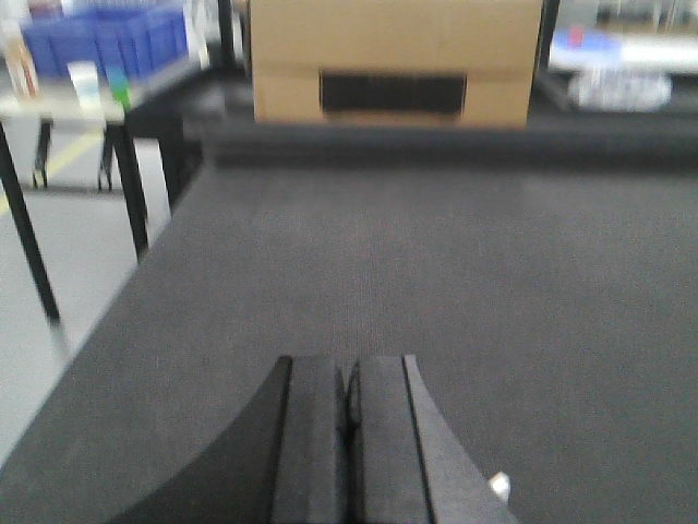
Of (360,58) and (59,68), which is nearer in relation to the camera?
(360,58)

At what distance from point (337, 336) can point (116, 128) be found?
40.45 inches

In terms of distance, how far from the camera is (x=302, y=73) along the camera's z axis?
0.89 metres

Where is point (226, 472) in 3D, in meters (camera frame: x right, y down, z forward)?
(-0.016, 0.034, 0.078)

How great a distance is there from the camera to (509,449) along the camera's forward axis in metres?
0.43

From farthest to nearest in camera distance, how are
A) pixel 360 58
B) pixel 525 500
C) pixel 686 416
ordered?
pixel 360 58 → pixel 686 416 → pixel 525 500

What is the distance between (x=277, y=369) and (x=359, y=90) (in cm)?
84.3

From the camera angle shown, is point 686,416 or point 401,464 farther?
point 686,416

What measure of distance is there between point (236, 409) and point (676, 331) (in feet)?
1.48

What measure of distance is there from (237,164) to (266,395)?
877 mm

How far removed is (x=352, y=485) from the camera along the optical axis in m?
0.08

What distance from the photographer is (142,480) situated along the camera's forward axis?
39.6 cm

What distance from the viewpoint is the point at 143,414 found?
1.479 ft

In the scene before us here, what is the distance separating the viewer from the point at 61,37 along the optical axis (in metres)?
1.41

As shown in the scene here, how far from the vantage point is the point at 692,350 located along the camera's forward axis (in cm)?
53.3

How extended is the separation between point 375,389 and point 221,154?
0.88 meters

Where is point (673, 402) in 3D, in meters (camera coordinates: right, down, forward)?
(0.294, 0.144, 0.473)

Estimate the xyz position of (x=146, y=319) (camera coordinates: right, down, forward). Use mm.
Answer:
(-198, 86, 562)

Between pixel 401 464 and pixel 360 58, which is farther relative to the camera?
pixel 360 58

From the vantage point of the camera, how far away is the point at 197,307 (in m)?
0.58

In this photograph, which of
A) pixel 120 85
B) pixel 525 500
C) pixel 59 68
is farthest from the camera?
pixel 59 68

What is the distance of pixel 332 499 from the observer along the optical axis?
0.07m

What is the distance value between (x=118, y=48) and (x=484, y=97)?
100.6cm
